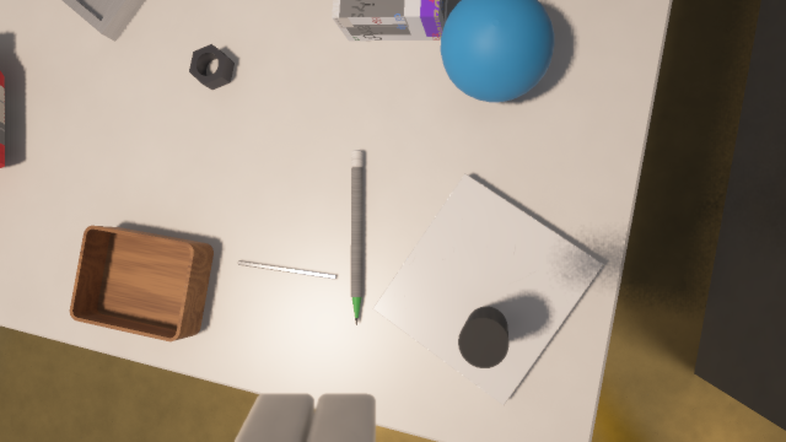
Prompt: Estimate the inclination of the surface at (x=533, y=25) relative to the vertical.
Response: approx. 51°

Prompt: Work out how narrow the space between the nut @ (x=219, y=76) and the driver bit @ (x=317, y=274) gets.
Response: approx. 125mm

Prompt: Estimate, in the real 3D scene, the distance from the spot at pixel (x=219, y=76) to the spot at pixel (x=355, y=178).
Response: approx. 121mm

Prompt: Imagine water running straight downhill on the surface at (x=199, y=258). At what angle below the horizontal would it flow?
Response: approx. 90°

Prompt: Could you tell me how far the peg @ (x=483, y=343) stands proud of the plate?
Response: approx. 64mm

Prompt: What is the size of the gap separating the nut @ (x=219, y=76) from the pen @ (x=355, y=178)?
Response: approx. 106mm

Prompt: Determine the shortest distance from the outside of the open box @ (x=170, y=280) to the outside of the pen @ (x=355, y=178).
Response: approx. 102mm

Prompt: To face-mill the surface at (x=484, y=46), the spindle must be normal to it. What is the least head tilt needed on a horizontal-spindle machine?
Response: approx. 67°

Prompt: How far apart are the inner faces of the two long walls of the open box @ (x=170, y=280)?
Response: approx. 62mm

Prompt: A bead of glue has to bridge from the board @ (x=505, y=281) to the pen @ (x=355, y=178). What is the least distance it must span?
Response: approx. 10mm

